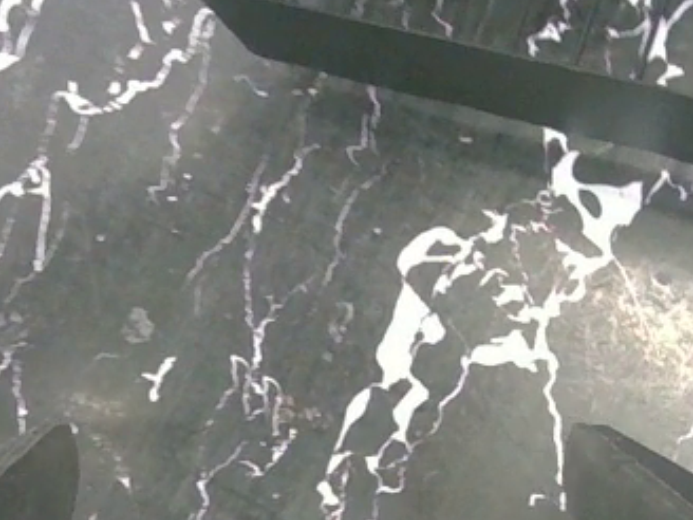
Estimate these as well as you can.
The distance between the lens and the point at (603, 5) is 284 mm.
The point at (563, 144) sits 279 mm from the camera.
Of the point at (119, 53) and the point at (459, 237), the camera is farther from the point at (119, 53).
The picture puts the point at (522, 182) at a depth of 280 mm.
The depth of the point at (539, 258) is 274 mm.
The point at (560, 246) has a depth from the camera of 273 mm.
